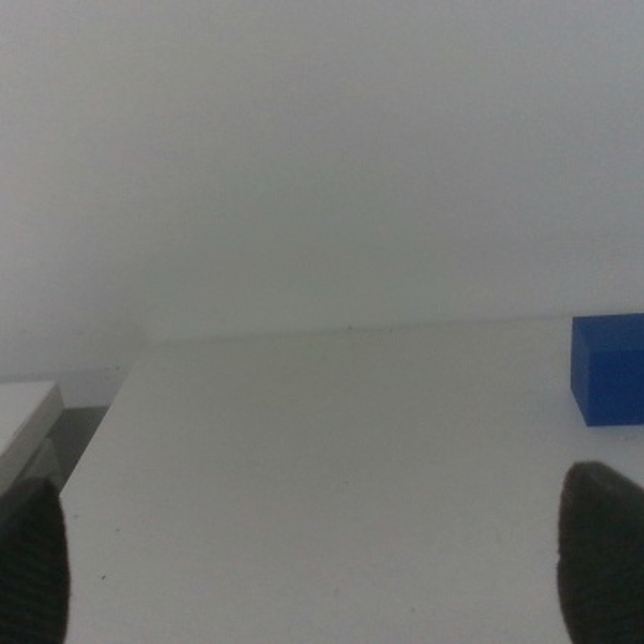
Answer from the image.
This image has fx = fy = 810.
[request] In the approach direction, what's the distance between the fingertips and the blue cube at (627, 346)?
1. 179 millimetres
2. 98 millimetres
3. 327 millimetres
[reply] 3
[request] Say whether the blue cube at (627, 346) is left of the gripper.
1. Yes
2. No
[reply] 2
